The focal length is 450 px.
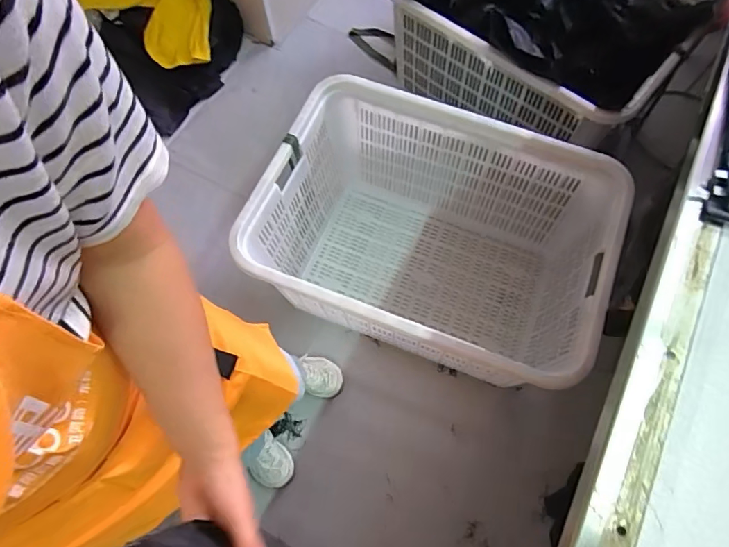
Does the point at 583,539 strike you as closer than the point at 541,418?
Yes

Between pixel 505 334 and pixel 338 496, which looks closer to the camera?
pixel 338 496

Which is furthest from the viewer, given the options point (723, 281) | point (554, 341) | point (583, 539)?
point (554, 341)

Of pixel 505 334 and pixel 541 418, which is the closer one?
pixel 541 418

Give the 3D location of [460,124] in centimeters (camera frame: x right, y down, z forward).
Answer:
(23.9, -36.5, 111.7)

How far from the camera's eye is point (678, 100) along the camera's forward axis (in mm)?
1539

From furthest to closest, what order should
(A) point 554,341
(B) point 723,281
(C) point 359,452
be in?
(C) point 359,452, (A) point 554,341, (B) point 723,281

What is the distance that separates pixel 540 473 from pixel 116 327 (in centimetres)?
105.1

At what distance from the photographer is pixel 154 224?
341mm

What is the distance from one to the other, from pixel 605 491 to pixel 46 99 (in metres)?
0.494

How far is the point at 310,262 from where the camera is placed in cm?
136.5

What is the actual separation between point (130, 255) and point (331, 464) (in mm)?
966

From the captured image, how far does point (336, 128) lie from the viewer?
1277 mm

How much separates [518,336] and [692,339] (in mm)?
838

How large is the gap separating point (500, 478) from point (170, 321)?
3.289 ft

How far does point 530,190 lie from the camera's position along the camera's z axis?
119.2 centimetres

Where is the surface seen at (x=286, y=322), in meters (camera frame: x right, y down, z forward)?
(-0.215, 0.138, 1.247)

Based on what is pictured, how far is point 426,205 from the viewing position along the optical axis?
1.392m

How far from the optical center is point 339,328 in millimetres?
1282

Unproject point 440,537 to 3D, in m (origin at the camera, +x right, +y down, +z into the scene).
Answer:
(0.191, 0.658, 1.072)

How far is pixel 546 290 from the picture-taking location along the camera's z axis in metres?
1.267

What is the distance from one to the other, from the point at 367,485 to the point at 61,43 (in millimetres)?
1127

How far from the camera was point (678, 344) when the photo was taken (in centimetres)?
44.4
